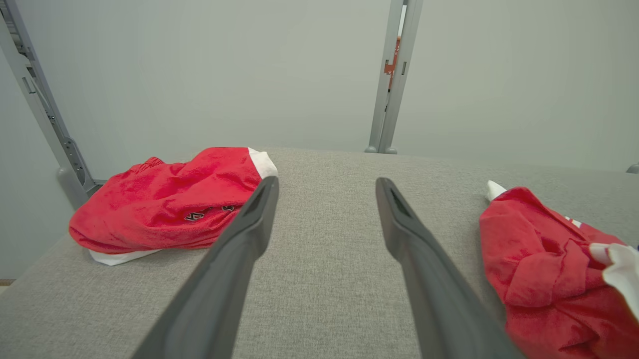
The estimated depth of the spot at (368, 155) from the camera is 44cm.
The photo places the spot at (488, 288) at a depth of 22cm.
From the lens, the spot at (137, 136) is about 76cm away.
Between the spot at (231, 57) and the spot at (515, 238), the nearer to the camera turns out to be the spot at (515, 238).
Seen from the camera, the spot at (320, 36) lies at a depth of 62cm.
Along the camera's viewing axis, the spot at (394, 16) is 59cm out.
